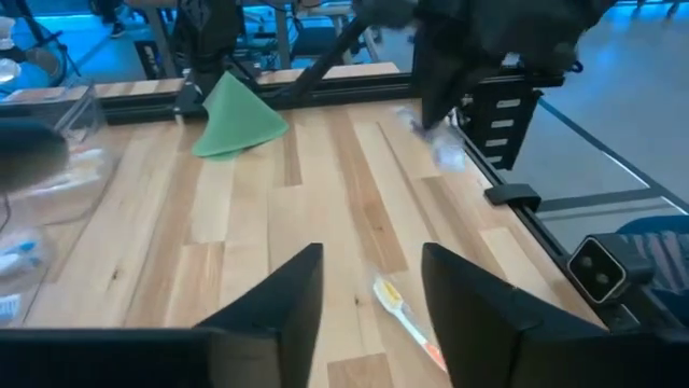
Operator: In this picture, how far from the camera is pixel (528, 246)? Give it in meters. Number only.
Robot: 0.36
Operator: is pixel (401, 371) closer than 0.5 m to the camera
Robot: yes
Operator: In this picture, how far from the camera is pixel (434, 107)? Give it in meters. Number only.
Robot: 0.30
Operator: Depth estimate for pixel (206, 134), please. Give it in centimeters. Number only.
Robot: 50
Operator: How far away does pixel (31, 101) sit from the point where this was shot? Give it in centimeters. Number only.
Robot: 58
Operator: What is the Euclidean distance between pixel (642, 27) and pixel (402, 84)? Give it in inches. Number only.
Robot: 197
